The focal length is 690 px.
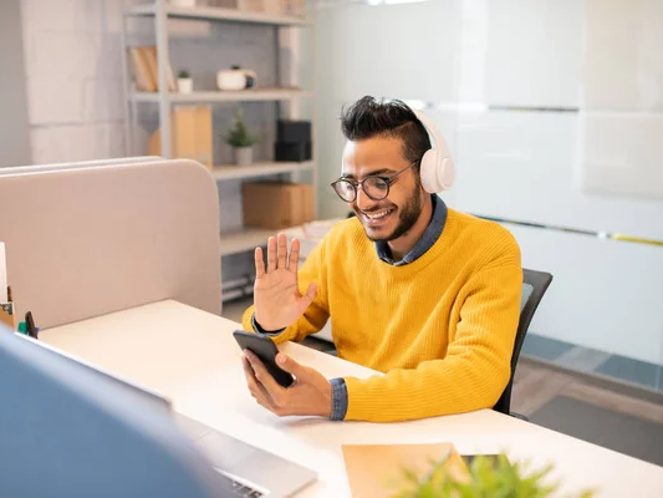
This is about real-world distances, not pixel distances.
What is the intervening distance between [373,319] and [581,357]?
76.8 inches

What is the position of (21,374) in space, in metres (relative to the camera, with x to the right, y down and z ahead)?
(-0.21, 0.09, 0.47)

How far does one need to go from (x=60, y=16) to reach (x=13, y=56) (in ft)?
1.05

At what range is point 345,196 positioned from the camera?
1.67 m

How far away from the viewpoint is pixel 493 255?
144cm

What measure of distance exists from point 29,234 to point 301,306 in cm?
67

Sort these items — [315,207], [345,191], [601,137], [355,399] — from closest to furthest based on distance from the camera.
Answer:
[355,399] < [345,191] < [601,137] < [315,207]

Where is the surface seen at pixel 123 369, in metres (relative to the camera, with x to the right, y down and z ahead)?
(-0.44, 0.25, 1.45)

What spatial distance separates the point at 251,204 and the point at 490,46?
164 centimetres

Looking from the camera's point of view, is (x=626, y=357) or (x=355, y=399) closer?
(x=355, y=399)

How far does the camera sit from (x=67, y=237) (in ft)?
5.56

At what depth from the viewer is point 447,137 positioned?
139 inches

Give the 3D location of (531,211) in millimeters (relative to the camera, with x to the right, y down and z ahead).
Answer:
(952, -180, 3273)

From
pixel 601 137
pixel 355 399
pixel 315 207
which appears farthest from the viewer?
pixel 315 207

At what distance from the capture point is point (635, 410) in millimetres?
2809

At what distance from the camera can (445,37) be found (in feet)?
11.3

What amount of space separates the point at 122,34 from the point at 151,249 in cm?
199

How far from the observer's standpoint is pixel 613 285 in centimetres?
305

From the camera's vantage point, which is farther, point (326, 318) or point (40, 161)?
point (40, 161)

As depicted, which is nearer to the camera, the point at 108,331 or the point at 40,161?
the point at 108,331

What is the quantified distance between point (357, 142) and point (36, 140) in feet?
7.28

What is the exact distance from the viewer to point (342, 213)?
415cm

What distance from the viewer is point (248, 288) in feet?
13.6
